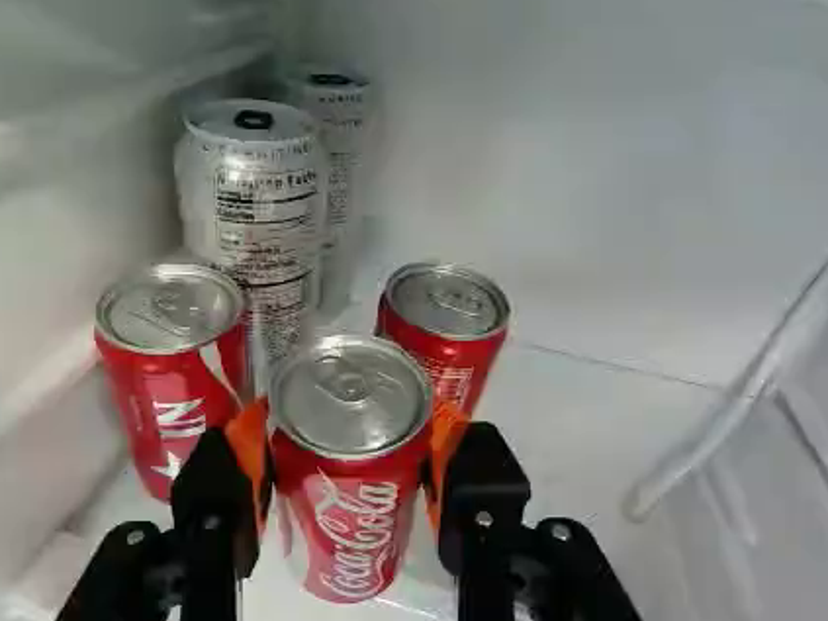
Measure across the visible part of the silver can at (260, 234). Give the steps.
Physical size ≈ 6.4 cm
Opposite edges: (183, 234), (325, 234)
Size in the image = 325 − 183 = 142 px
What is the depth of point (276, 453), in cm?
14.1
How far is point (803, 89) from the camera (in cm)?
23.6
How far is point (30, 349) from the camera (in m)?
0.164
